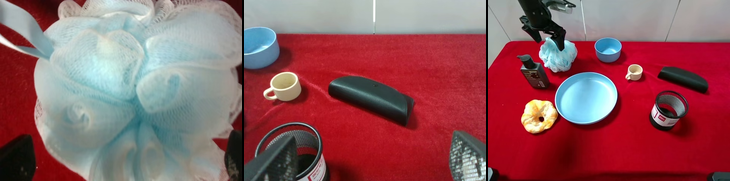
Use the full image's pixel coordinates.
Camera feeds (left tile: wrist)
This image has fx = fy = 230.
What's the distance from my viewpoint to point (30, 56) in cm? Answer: 21.9 cm from the camera.
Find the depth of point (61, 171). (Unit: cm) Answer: Roughly 25.0 cm.
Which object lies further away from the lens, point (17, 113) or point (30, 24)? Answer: Point (17, 113) is farther.
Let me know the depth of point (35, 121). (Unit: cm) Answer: Close to 23.5 cm.
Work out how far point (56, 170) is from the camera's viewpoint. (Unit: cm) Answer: About 25.0 cm.
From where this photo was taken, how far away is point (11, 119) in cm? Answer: I'd say 23.7 cm.
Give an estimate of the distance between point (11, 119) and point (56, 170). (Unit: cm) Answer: Best guess: 7.2 cm.
